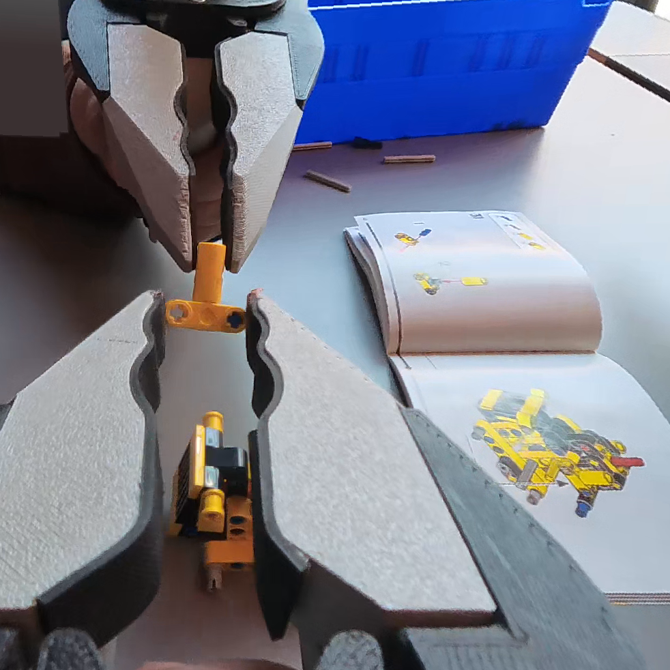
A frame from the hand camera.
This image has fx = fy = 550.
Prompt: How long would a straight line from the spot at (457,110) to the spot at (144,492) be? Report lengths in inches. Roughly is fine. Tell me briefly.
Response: Somewhere around 19 inches.

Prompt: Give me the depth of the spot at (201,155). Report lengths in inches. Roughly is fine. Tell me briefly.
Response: 9 inches, roughly.

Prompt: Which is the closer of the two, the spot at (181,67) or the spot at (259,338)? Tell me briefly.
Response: The spot at (259,338), it seems.

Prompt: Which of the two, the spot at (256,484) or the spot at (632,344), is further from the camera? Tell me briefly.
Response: The spot at (632,344), it's more distant.

